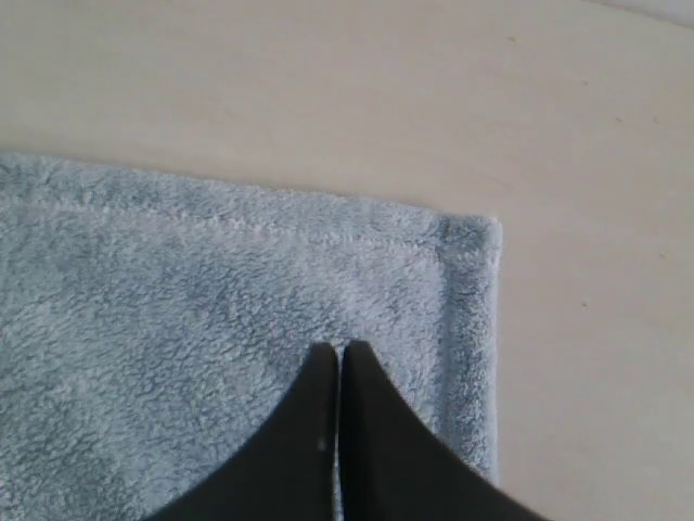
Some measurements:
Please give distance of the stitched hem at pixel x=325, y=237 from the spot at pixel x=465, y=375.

0.076m

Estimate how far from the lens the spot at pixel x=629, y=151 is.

0.250m

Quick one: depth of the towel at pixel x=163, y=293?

0.194m

